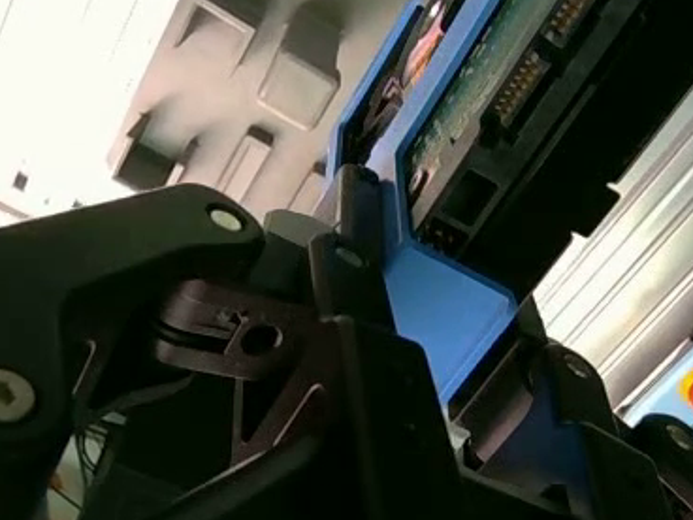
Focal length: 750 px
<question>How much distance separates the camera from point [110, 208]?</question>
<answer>10 cm</answer>
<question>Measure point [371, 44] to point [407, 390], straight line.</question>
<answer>39 cm</answer>
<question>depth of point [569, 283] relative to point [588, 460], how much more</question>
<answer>44 cm</answer>
